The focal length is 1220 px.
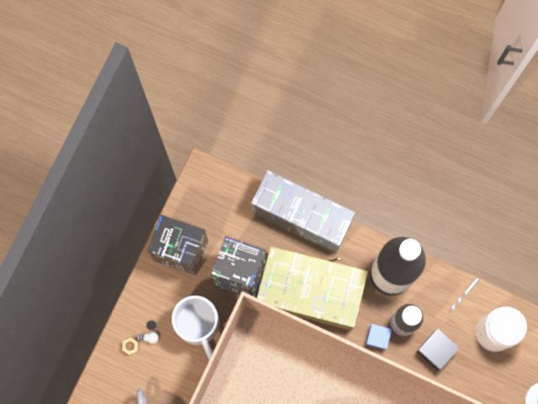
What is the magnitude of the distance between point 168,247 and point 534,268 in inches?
50.11

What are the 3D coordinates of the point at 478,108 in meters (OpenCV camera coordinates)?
(0.530, -0.235, 3.093)

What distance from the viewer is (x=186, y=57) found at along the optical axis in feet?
10.234

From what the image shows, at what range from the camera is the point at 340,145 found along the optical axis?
3076mm

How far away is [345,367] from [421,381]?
166mm

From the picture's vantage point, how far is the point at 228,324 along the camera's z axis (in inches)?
77.84

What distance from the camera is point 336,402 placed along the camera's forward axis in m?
2.118

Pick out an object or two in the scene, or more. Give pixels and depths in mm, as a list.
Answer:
- box (178, 245): 2050 mm

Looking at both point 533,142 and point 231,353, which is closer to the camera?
point 231,353

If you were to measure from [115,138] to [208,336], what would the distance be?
0.371 metres

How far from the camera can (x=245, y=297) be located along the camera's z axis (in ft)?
6.593

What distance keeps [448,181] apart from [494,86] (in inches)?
10.78

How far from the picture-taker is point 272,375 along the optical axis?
2127 mm

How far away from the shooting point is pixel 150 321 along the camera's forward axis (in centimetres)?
214.6

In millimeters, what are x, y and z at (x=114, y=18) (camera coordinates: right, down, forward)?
(-396, -471, 3139)

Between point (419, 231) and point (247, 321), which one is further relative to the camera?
point (419, 231)

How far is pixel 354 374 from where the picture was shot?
6.979 ft
